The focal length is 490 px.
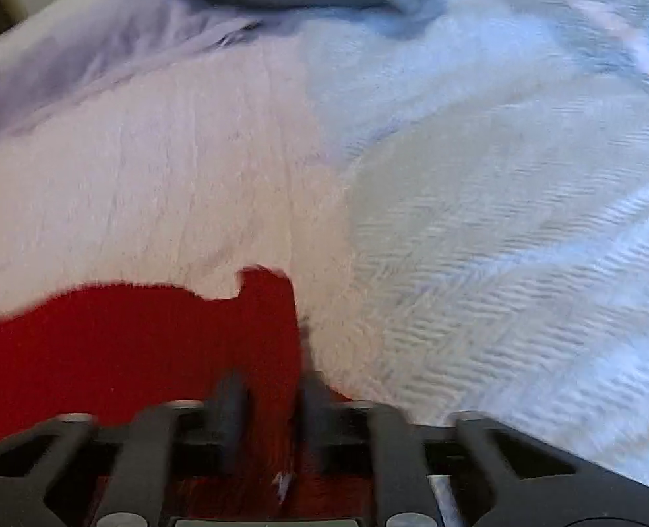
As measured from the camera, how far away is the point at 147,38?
1.581ft

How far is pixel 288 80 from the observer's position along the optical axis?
1.308ft

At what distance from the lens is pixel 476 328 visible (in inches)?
6.87

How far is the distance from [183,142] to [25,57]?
1.001 feet

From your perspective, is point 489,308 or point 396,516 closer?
point 396,516

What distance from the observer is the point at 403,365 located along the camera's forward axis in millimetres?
173

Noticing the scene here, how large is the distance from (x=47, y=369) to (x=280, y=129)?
0.24 metres

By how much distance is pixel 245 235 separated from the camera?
278 millimetres

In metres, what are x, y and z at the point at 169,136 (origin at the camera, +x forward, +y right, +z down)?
(0.385, -0.127, -0.106)

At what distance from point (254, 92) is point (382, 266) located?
0.25 m

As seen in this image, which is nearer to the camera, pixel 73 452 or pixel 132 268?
pixel 73 452

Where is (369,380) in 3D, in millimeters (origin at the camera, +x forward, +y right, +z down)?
(172, 16, 41)

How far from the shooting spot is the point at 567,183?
8.50 inches

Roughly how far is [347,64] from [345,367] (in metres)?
0.28

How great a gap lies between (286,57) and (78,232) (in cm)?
24.0

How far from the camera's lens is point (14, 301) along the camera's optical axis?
294 mm

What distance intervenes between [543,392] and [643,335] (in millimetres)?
46

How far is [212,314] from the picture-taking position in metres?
0.19

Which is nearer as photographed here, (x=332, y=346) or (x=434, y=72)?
(x=332, y=346)

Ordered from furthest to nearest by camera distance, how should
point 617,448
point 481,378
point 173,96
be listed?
point 173,96 > point 481,378 > point 617,448

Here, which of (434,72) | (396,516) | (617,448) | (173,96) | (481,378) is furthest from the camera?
(173,96)

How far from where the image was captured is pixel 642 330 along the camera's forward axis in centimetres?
15.2

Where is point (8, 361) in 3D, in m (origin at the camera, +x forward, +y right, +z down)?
(0.188, -0.143, 0.045)
